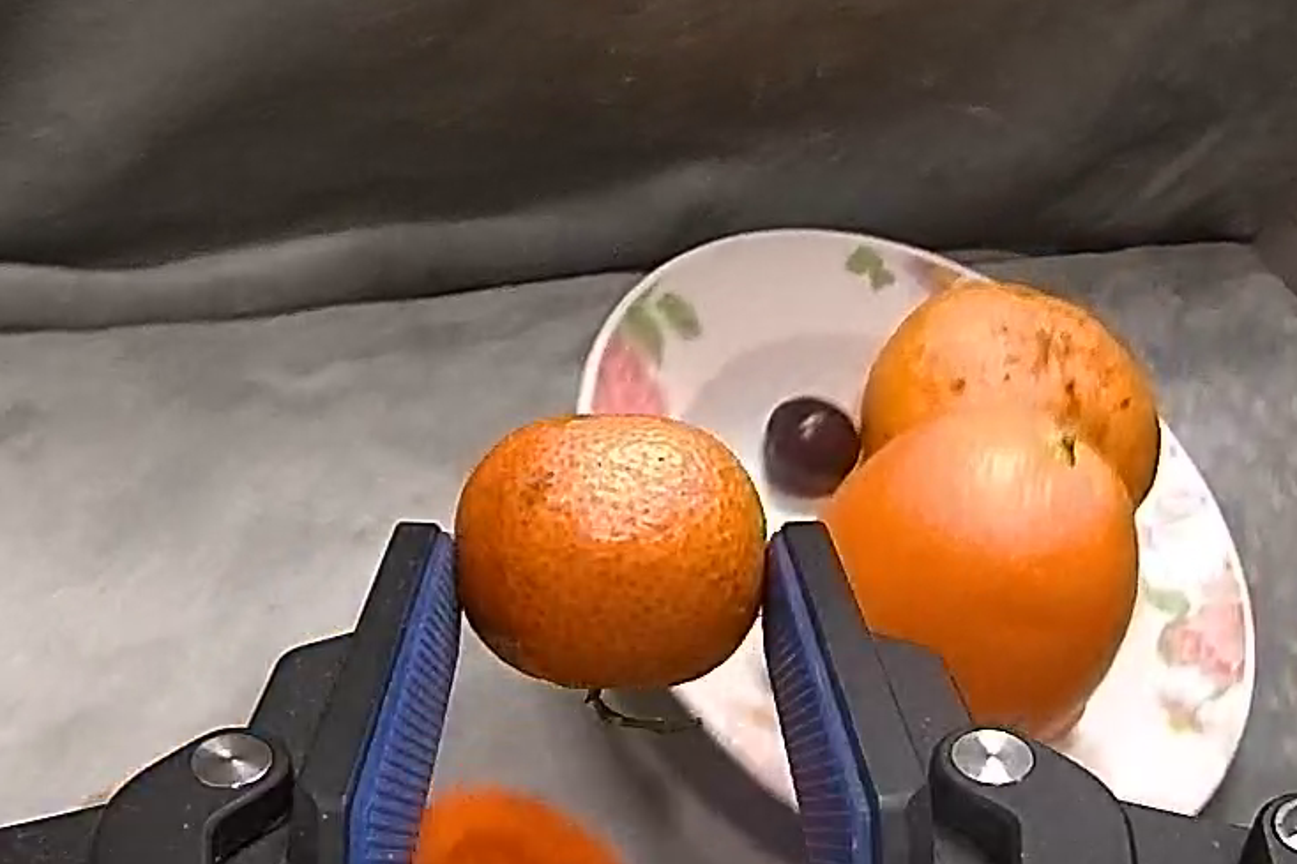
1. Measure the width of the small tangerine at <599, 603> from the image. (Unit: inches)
roughly 1.3 inches
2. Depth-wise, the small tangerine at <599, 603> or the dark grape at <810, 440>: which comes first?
the small tangerine
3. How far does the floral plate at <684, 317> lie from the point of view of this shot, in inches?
roughly 10.2 inches
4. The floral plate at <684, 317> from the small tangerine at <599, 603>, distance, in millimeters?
roughly 156 millimeters
